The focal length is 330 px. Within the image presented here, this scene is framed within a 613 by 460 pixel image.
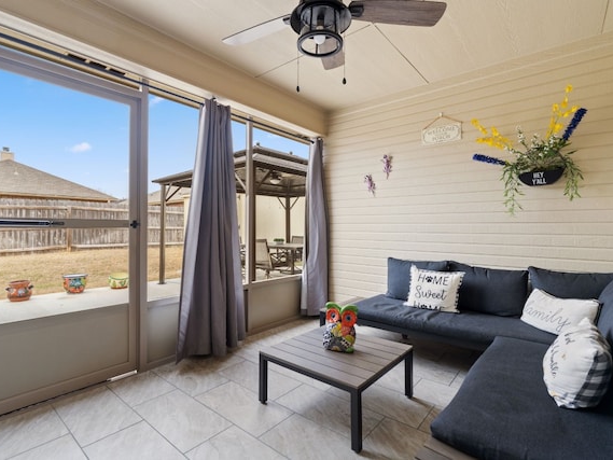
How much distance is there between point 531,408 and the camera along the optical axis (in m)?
1.49

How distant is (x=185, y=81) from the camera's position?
284 cm

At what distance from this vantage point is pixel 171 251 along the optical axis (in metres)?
3.11

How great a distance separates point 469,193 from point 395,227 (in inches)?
34.5

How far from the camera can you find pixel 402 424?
2.11 meters

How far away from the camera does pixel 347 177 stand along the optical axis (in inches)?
173

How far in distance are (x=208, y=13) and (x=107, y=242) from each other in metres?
1.96

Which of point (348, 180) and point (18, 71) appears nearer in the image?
point (18, 71)

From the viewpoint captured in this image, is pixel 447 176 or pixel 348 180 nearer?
pixel 447 176

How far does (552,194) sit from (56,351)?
4303mm

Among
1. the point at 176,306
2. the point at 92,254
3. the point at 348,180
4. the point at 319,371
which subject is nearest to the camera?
the point at 319,371

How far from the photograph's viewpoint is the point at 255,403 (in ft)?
7.56

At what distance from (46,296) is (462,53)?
4016mm

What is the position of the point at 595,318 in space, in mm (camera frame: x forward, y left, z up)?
(2345, -2017, -618)

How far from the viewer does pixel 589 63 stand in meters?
2.87

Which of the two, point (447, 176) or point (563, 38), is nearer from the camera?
point (563, 38)

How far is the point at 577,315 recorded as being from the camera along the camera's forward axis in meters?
2.38

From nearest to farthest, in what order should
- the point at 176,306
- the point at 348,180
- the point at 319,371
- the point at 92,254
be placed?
the point at 319,371
the point at 92,254
the point at 176,306
the point at 348,180

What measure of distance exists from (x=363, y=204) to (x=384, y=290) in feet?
3.67

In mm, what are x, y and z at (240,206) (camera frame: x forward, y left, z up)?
(3822, 781, 280)

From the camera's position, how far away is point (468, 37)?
2780mm

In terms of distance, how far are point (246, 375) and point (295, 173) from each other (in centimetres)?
279

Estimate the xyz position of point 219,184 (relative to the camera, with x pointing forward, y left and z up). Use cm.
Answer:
(312, 85, 44)
